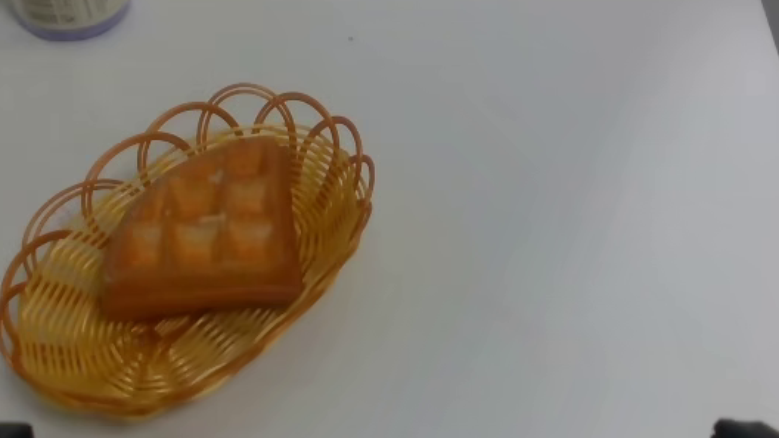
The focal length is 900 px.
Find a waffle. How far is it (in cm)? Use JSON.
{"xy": [202, 230], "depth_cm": 37.3}
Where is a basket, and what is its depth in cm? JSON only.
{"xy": [77, 350], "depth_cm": 37.8}
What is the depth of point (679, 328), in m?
0.400
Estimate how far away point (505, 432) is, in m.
0.367
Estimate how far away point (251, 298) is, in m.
0.370
